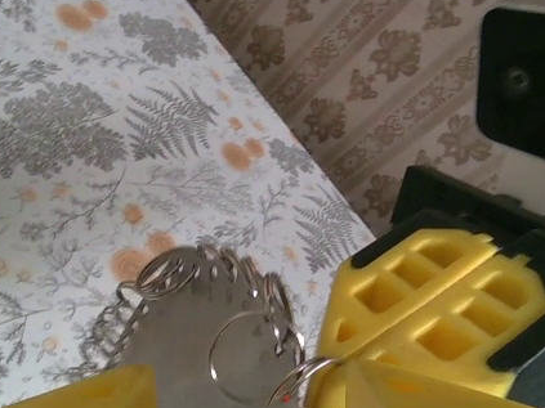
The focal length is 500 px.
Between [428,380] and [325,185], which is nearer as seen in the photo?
[428,380]

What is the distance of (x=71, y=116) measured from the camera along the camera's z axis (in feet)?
1.535

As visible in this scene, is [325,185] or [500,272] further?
[325,185]

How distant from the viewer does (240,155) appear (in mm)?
602

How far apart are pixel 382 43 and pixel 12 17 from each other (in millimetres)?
440

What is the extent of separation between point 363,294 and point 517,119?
67 mm

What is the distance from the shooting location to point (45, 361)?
1.114ft

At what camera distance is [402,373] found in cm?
8.4

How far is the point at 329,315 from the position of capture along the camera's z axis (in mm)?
125

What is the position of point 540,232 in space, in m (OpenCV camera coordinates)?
(0.075, 0.008, 0.145)

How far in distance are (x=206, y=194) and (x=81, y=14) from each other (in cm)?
25.5

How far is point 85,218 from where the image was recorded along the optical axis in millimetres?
420

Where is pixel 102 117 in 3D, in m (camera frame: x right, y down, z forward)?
(-0.171, -0.087, 0.493)

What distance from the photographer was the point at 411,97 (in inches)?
26.14

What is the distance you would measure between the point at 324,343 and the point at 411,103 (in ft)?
1.957

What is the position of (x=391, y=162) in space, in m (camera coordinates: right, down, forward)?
(0.164, -0.057, 0.709)

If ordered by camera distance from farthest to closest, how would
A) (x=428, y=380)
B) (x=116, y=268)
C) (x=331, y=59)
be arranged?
(x=331, y=59) > (x=116, y=268) > (x=428, y=380)

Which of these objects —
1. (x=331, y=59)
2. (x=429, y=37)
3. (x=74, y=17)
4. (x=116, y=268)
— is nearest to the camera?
(x=116, y=268)

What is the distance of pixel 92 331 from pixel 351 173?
1.553 ft

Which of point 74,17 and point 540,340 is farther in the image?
point 74,17

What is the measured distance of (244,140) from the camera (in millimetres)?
621

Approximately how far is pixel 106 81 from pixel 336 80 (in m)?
0.328

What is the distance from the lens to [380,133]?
70.2cm
